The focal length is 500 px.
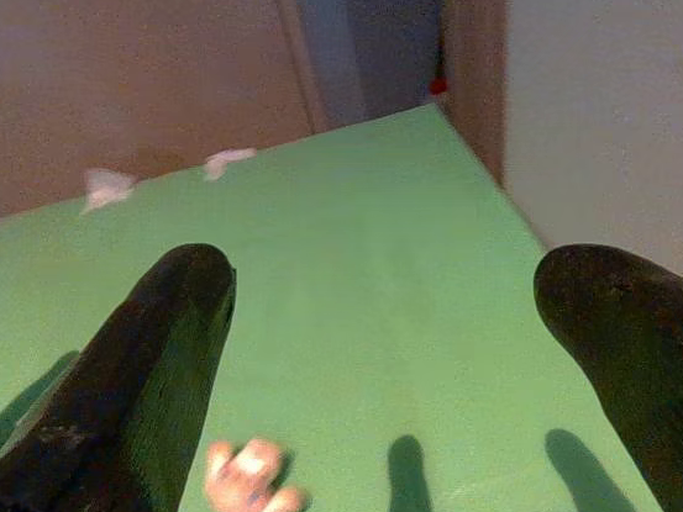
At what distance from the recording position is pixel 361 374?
0.262m

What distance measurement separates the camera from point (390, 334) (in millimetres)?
277

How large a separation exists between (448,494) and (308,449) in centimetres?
6.7

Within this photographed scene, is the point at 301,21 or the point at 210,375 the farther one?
the point at 301,21

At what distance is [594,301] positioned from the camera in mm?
83

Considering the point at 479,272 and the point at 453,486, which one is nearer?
the point at 453,486

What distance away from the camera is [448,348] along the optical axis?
263mm

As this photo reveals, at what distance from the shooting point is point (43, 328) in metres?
0.338

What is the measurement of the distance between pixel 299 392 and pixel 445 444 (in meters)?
0.078

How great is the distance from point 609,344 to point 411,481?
160 mm

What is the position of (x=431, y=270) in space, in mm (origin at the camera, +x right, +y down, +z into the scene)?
(56, 9, 308)

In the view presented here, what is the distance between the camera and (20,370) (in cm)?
31.3

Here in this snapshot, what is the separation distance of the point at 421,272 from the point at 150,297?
9.61 inches

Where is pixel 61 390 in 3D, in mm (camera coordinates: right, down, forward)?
(-35, 17, 63)

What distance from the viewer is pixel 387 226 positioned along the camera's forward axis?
13.71 inches

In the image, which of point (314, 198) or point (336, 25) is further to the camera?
point (336, 25)

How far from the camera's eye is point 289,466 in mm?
232

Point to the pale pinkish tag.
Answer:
[251, 484]
